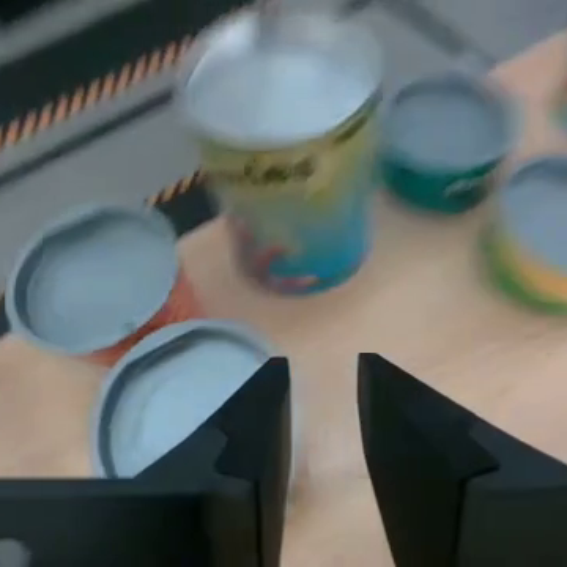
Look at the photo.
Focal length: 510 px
left or right of the jaws: the orange-labelled can seen at x=95, y=284
left

I want to touch the silver-topped can seen at x=178, y=399. How should I move, in my own frame (centimetres)?
left 4.1 centimetres, down 3.5 centimetres, forward 4.7 centimetres

Along the approach direction, how far must the gripper still advance to reach the orange-labelled can seen at x=95, y=284 (centimetres)?
approx. 8.2 centimetres

